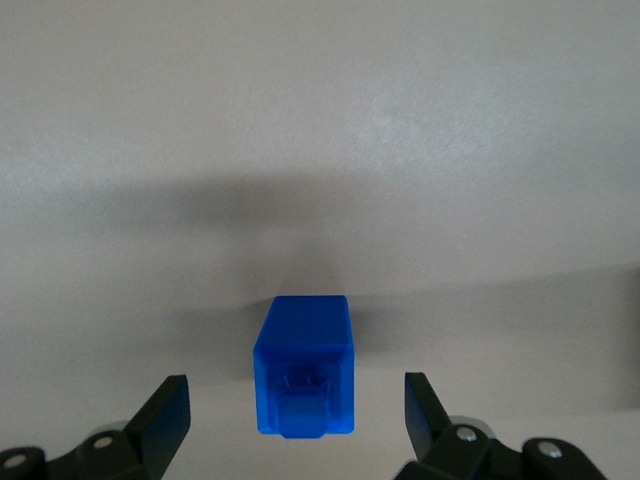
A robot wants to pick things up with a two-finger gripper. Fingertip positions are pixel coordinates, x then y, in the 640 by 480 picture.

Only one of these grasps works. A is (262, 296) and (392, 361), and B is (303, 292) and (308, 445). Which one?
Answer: B

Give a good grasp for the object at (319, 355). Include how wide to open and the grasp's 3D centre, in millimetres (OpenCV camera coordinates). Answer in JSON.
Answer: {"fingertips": [[238, 374], [374, 373]], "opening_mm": 68, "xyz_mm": [-9, 67, 193]}

